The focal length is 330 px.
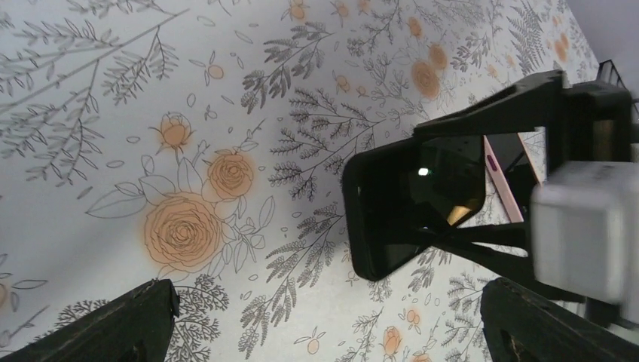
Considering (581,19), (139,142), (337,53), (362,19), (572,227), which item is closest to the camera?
(572,227)

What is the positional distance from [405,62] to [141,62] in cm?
22.3

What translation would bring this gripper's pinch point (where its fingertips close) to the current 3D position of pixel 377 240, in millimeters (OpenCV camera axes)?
(29, -1, 85)

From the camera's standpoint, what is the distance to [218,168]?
0.623 ft

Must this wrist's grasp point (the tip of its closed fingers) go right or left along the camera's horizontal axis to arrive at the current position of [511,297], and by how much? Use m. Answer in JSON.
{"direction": "right", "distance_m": 0.045}

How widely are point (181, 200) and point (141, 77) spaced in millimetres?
71

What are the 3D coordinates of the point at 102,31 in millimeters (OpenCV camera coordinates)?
(-116, -79, 170)

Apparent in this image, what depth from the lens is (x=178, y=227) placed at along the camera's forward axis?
0.564 feet

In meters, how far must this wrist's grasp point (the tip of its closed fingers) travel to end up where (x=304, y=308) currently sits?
0.12

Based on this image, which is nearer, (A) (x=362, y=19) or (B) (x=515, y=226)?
(B) (x=515, y=226)

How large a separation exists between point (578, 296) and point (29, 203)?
0.748ft

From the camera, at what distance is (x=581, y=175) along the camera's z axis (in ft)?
0.41

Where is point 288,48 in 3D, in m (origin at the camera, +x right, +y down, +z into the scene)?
(-0.023, -0.095, 0.235)

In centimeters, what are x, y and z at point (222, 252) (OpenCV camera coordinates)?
(-5.5, 4.0, 18.2)

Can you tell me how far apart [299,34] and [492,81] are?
0.876ft

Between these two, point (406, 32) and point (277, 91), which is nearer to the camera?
point (277, 91)

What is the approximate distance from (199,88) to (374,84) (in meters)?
0.15

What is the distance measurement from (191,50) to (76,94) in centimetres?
6.6

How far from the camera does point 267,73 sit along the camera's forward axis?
221mm

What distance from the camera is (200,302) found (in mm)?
171

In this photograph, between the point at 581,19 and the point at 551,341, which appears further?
the point at 581,19

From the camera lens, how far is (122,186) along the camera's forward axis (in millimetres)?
162

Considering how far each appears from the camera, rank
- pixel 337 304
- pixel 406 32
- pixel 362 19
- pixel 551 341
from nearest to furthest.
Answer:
pixel 551 341, pixel 337 304, pixel 362 19, pixel 406 32

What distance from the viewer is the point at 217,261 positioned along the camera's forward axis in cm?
17.9

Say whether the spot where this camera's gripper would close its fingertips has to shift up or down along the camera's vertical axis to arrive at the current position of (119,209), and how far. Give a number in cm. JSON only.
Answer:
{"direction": "up", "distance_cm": 2.0}

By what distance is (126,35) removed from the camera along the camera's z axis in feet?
0.58

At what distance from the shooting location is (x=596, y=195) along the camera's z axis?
10.9 centimetres
